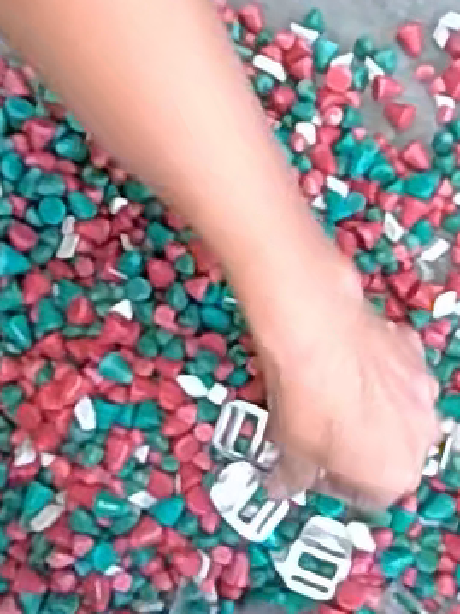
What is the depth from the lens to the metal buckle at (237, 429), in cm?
46.2
